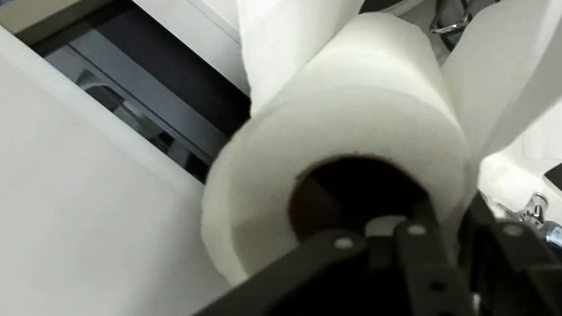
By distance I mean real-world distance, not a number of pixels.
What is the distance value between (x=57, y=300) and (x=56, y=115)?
0.250m

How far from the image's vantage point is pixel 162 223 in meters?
0.707

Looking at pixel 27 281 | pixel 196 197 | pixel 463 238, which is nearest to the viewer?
pixel 463 238

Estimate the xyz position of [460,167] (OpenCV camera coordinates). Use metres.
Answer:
(0.052, 0.003, 0.143)

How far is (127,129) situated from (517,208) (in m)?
0.666

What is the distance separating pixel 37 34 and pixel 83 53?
0.124 m

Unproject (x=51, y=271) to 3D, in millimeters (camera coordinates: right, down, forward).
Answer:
(-262, 130, 627)

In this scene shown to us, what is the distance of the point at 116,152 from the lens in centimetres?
73.5

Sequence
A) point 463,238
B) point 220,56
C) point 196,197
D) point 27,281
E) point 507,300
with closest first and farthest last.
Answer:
point 507,300, point 463,238, point 27,281, point 196,197, point 220,56

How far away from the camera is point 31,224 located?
64.3 cm

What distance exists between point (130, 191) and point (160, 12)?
14.50 inches

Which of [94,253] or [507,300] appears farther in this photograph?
[94,253]

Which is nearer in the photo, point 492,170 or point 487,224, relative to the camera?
point 487,224

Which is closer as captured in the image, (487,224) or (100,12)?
(487,224)

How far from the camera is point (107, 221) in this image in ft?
2.237

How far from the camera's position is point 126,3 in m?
0.994

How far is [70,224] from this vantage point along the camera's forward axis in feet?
2.172

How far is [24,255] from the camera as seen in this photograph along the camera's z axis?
0.625 meters

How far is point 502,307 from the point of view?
116mm

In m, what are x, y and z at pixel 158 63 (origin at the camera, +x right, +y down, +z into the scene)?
(-0.234, -0.185, 1.029)

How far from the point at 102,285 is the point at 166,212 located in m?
0.124

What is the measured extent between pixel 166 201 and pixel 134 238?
7.0 centimetres

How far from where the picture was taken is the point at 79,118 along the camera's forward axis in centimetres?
73.8
